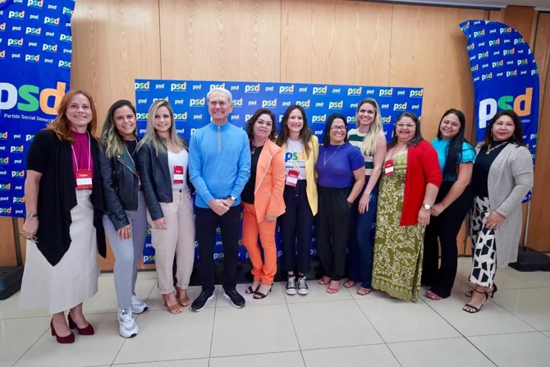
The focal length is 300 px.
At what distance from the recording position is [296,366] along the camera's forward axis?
6.27 ft

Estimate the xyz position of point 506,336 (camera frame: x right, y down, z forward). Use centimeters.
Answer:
(171, 113, 225)

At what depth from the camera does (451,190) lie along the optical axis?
257 centimetres

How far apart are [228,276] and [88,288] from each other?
3.47 ft

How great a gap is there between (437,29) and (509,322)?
299cm

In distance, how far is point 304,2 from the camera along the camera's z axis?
320 centimetres

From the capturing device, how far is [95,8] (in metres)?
2.98

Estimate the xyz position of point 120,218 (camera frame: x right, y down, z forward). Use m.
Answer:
(-1.08, 0.24, 2.12)

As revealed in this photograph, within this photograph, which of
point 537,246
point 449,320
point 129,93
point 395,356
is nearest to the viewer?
point 395,356

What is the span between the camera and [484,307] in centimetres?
267

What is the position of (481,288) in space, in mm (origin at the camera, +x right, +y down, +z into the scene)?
(1789, 904, 2631)

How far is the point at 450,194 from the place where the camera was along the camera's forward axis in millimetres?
2578

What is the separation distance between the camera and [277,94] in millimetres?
3168

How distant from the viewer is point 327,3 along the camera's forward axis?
322cm

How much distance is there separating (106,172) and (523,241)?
185 inches

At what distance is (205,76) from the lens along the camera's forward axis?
3.17 metres

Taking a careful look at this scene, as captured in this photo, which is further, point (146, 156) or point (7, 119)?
point (7, 119)

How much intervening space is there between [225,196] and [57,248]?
3.81 feet

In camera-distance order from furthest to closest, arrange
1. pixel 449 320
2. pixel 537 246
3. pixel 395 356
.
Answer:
pixel 537 246 > pixel 449 320 > pixel 395 356

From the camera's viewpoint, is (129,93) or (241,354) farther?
(129,93)

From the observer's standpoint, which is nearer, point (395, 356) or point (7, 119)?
point (395, 356)

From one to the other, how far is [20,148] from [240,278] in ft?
7.93

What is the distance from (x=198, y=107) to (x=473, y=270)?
2958 mm
